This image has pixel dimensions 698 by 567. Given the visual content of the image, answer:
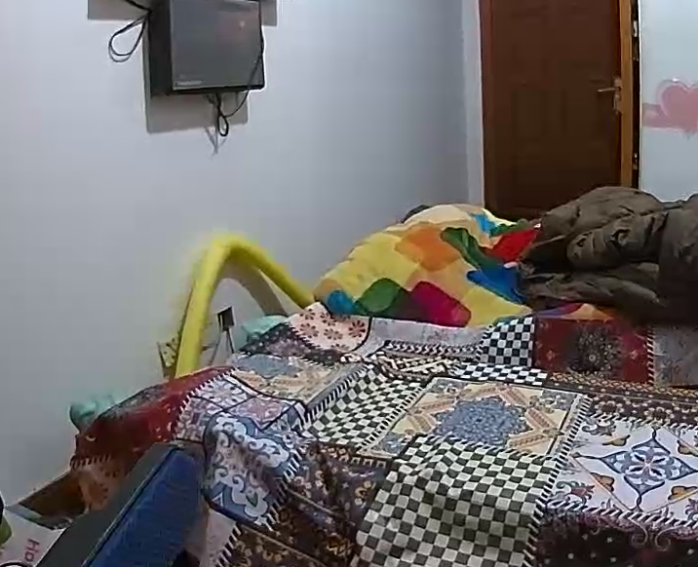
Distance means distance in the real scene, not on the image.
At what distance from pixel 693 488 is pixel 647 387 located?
257 mm

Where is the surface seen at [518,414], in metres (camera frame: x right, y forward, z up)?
(0.227, 0.784, -0.180)

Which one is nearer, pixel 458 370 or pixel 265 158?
pixel 458 370

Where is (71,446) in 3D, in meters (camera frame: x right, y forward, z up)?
(-0.734, 1.412, -0.415)

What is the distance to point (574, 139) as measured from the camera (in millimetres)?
3036

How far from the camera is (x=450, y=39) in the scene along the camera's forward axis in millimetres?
3066

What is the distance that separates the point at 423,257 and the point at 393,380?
421 millimetres

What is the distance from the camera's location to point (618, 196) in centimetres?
121.3

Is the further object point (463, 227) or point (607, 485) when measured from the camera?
point (463, 227)

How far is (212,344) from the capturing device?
1830 mm

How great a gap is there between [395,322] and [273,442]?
506 mm

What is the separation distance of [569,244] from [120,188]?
1116 mm

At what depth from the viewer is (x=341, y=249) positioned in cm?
239.3

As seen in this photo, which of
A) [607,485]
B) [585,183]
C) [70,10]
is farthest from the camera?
[585,183]

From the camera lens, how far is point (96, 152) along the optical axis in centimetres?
141.5

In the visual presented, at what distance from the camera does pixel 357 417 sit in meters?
0.836

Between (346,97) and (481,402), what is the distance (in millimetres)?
1751

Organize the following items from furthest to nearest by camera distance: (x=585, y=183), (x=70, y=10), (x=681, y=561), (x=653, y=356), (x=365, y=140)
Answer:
(x=585, y=183) > (x=365, y=140) > (x=70, y=10) > (x=653, y=356) > (x=681, y=561)

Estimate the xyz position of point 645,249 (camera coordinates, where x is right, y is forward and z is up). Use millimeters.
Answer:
(489, 910, 57)

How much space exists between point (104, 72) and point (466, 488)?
131.9cm

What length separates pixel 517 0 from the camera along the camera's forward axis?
2973 millimetres

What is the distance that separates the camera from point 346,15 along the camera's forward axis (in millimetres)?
2240

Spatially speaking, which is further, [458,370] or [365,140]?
[365,140]
